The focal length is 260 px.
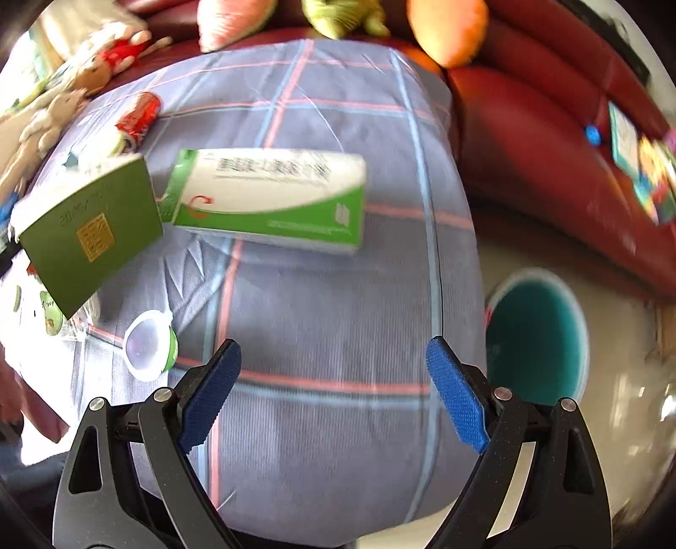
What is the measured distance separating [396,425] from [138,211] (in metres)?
0.23

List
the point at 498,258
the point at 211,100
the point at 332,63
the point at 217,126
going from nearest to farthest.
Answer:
the point at 217,126, the point at 211,100, the point at 332,63, the point at 498,258

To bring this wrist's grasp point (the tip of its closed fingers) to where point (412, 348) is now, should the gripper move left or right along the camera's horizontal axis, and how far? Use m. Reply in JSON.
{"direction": "right", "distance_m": 0.057}

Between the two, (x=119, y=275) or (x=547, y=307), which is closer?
(x=119, y=275)

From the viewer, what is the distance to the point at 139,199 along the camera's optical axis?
0.13 m

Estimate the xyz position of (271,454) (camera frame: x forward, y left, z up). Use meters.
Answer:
(0.152, 0.046, -0.132)

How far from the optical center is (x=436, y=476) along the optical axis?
147 millimetres

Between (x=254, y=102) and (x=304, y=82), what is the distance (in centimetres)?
8.2

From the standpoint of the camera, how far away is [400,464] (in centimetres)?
15.1

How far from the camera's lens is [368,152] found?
0.816 feet

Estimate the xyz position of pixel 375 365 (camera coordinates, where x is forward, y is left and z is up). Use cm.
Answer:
(17.8, -3.0, -6.7)

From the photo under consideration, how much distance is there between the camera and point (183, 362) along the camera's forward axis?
17.3 cm

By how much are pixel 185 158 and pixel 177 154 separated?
10.5 cm

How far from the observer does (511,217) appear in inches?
20.15

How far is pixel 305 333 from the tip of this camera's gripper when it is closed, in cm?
6.1

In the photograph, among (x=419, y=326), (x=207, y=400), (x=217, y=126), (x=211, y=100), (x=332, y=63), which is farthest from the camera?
(x=332, y=63)

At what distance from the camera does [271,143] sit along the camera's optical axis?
25.2 centimetres

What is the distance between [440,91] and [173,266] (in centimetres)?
51.9

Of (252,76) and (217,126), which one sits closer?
(217,126)

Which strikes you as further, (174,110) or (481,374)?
(174,110)

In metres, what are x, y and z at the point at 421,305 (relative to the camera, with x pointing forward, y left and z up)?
(0.195, -0.068, -0.026)

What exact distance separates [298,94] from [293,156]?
189 millimetres

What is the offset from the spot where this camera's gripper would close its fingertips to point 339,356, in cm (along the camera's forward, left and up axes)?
(5.1, -0.3, -2.4)

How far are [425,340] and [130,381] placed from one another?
0.833 feet

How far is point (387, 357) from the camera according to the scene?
0.592ft

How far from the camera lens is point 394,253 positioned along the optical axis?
0.21m

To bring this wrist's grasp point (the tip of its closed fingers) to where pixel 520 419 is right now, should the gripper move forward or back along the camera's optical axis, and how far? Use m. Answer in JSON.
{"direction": "back", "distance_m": 0.075}
